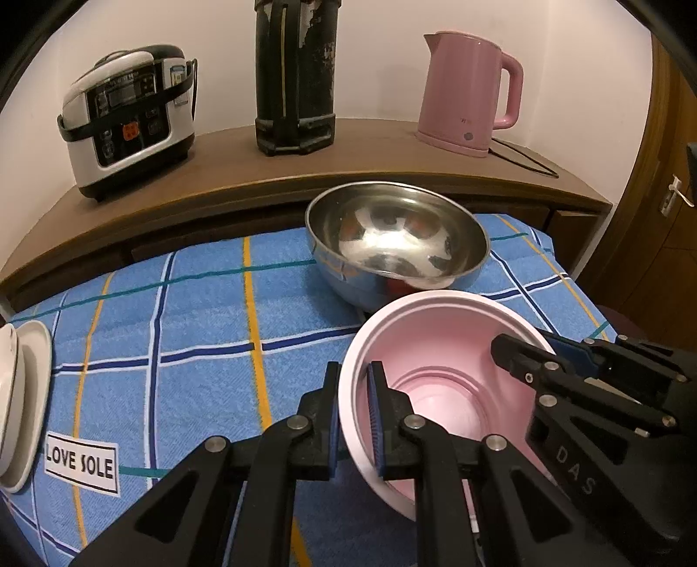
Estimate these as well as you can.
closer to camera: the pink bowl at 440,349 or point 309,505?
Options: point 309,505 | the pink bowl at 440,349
point 309,505
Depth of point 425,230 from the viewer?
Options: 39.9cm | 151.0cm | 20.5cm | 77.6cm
20.5cm
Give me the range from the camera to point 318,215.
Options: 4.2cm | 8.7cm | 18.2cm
18.2cm
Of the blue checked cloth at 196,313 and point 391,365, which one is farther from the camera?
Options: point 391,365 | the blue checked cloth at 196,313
the blue checked cloth at 196,313
